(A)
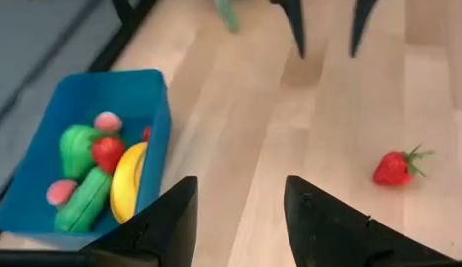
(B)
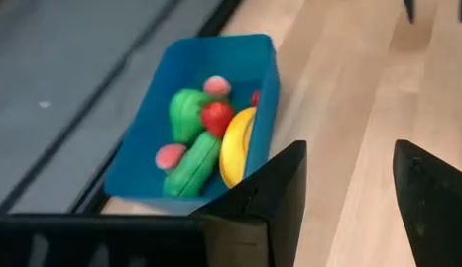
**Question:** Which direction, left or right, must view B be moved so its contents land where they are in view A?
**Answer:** Left.

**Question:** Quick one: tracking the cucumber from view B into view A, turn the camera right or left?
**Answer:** Left.

